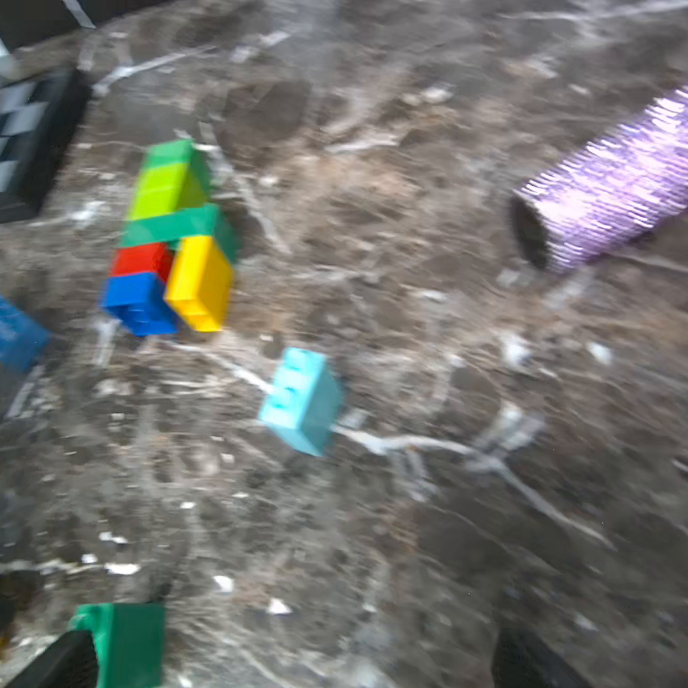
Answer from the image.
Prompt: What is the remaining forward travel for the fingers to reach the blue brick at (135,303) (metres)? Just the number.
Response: 0.178

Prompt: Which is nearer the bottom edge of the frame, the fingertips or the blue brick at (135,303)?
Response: the fingertips

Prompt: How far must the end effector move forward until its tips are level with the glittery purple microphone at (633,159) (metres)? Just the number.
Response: 0.123

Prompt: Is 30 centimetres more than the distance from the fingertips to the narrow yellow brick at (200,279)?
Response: yep

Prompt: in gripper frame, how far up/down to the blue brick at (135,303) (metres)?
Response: 0.023 up

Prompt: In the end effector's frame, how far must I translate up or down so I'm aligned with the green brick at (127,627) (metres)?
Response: 0.069 down

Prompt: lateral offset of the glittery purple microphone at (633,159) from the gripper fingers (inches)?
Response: 5.1 to the right

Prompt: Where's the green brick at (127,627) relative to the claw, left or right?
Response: left

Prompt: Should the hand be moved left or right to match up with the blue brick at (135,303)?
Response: left

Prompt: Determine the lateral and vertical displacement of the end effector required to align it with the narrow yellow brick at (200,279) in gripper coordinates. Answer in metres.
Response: 0.048 to the left and 0.037 up

